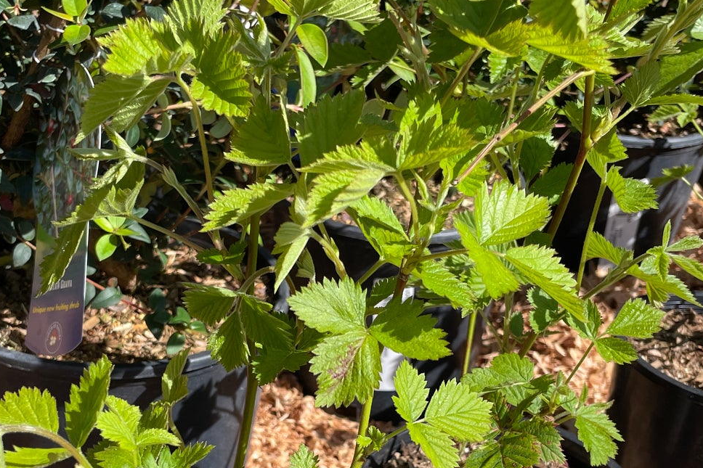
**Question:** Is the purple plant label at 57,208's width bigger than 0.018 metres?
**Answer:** yep

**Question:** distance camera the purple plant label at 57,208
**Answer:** That's 31.7 inches.

